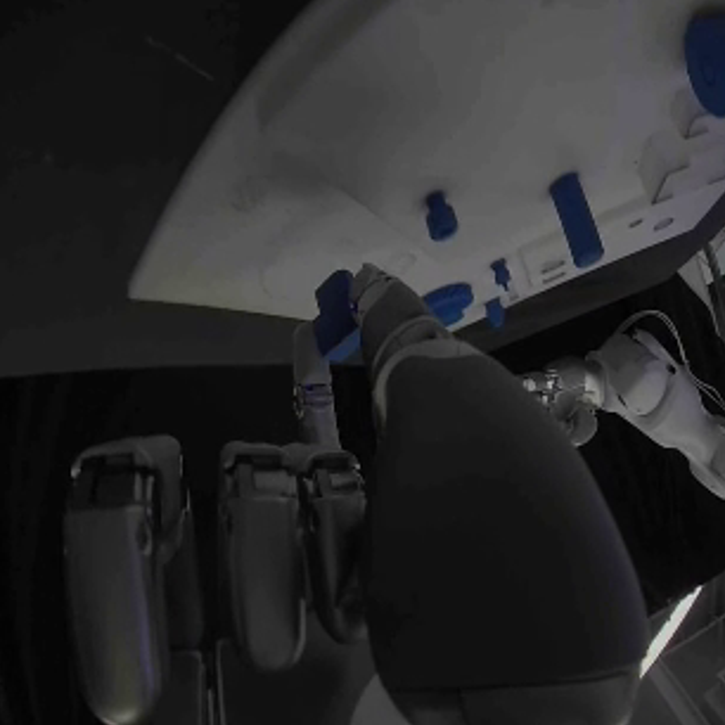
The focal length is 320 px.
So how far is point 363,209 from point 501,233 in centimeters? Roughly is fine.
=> 8 cm.
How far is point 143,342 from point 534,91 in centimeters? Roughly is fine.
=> 25 cm.
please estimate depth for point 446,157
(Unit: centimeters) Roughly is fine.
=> 11 cm.
